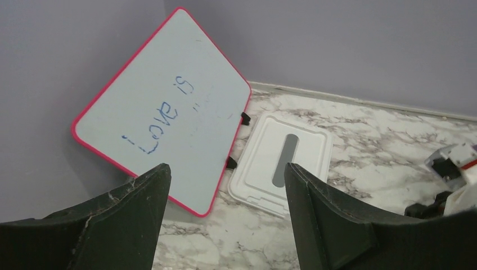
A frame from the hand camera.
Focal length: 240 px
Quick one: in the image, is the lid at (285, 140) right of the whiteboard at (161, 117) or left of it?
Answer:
Right
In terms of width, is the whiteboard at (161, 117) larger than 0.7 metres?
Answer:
No
